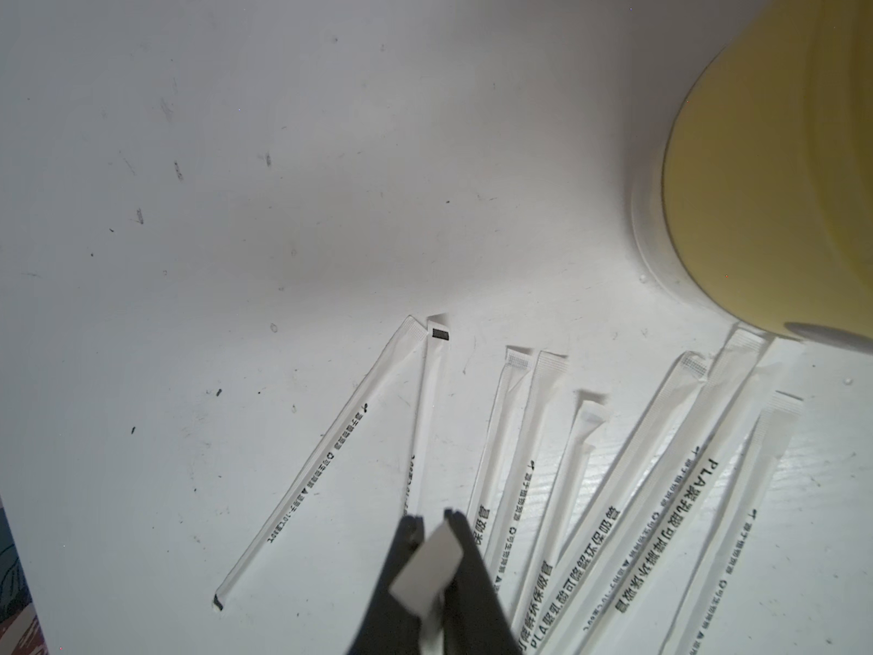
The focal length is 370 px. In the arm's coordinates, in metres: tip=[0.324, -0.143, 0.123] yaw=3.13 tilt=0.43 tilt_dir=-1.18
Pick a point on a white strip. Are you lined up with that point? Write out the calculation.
White strip: at (427, 560)
Where the gripper would land: (470, 401)
Gap right in the picture ≈ 0.003 m
Gap up in the picture ≈ 0.006 m, ignoring height (the point only appears below the landing spot because of the viewpoint)
Picture right, in the arm's axes = (cos(yaw), sin(yaw)) = (cos(3.13), sin(3.13)) = (-1.000, 0.012)
Picture up, in the arm's axes = (-sin(yaw), cos(yaw)) = (-0.012, -1.000)
Move = gap right × picture right + gap up × picture up = 0.003 × (-1.000, 0.012) + 0.006 × (-0.012, -1.000) = (-0.003, -0.006) m
Goal = tip + move = (0.324, -0.143) + (-0.003, -0.006) = (0.321, -0.149) m
Length of the move = √((-0.003)² + (-0.006)²) = 0.007 m
Lined up (within 0.02 m)? 0.007 < 0.02, so yes
